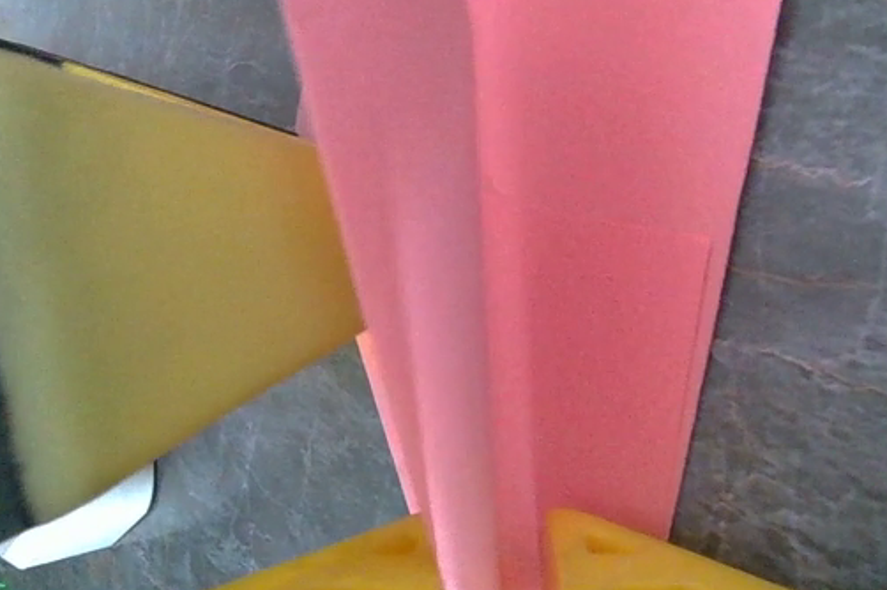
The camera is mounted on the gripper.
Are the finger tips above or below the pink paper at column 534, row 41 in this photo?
below
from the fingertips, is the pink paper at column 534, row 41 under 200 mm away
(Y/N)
Y
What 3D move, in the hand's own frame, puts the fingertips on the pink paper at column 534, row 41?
right by 5 mm; up by 60 mm; forward by 37 mm
